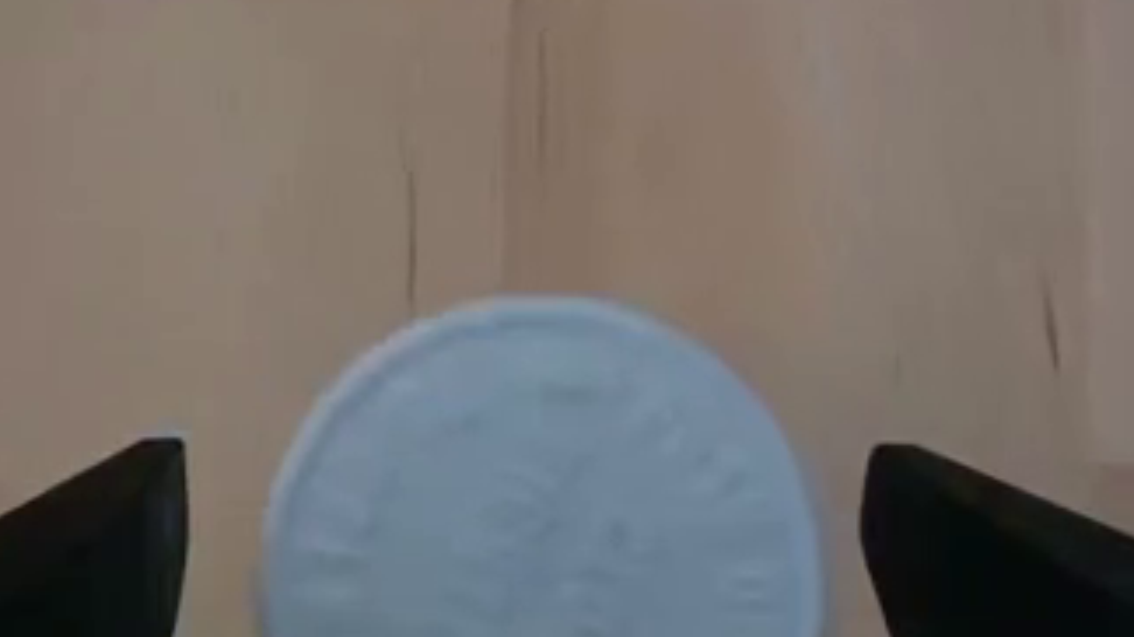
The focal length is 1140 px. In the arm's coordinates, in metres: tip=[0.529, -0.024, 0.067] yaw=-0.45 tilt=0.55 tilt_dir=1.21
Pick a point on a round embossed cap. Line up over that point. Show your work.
Round embossed cap: at (544, 596)
Going straight down, the gripper lands at: (549, 507)
Offset right in the image ≈ -0.002 m
Offset up in the image ≈ -0.008 m
Image right, in the arm's axes = (cos(yaw), sin(yaw)) = (cos(-0.45), sin(-0.45)) = (0.900, -0.435)
Image up, in the arm's axes = (-sin(yaw), cos(yaw)) = (0.435, 0.900)
Move = offset right · image right + offset up · image up = -0.002 · (0.900, -0.435) + (-0.008) · (0.435, 0.900) = (-0.005, -0.006) m
New position = tip + move = (0.529, -0.024) + (-0.005, -0.006) = (0.524, -0.030) m
Length of the move = √((-0.005)² + (-0.006)²) = 0.008 m
Lined up before the move (within 0.02 m)? 0.008 < 0.02, so yes
